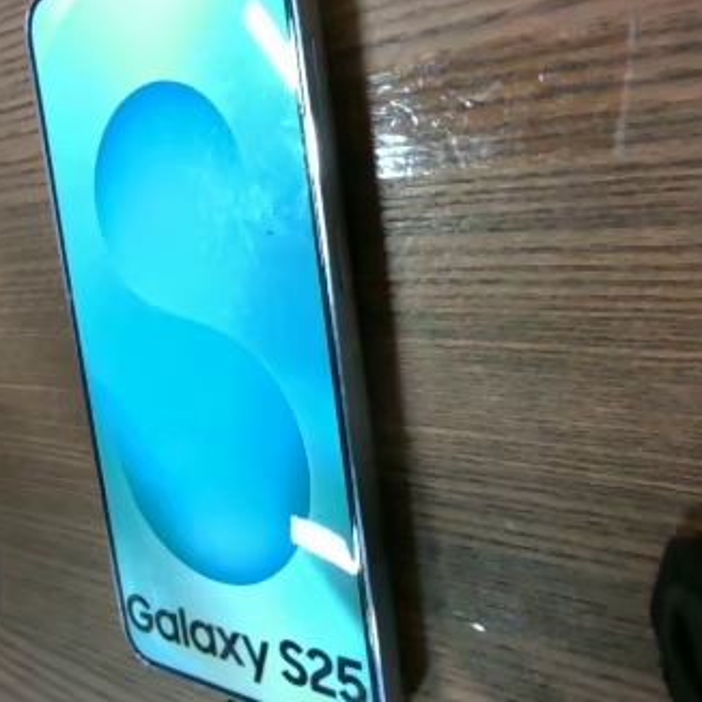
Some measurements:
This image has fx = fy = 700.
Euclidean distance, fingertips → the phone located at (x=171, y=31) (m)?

0.091 m

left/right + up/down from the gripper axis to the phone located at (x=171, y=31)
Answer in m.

0.027 m left, 0.065 m up

